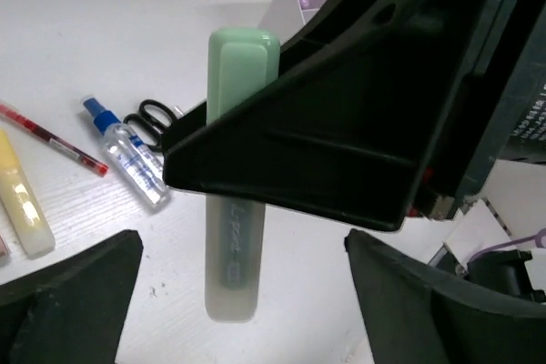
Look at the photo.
Which half of the picture would contain the blue-capped bottle at (x=132, y=156), left or right, after a flip that keeps the top and bottom edges where they are?
1. left 2. right
=> 2. right
Is the claim 'the blue-capped bottle at (x=132, y=156) is not on the left side of the photo' correct?
1. yes 2. no
=> 2. no
Say someone nudges the scissors at (x=152, y=125) straight toward the middle of the picture. Would it slide left or right?
1. left 2. right
=> 2. right
